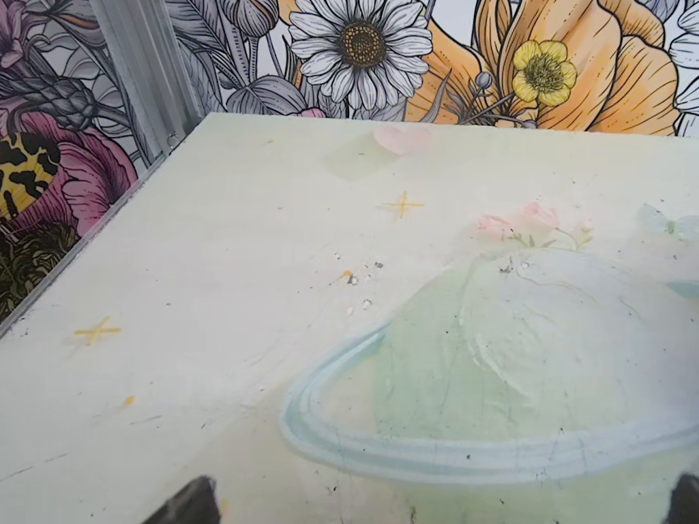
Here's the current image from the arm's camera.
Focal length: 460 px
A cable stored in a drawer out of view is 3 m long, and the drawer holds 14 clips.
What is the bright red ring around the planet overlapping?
The ring around the planet is pale blue, not bright red.
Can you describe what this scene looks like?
A pale, scuffed surface is decorated with a pastel ringed planet, small yellow star marks and pink flowers. A few tiny bits are scattered near the planet. Behind it are bold floral patterns with outlined blooms, and dark gripper tips show at the bottom edge.
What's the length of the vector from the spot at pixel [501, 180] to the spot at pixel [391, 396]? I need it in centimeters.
around 19.8 cm
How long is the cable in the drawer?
The cable in the drawer is 3 m long.
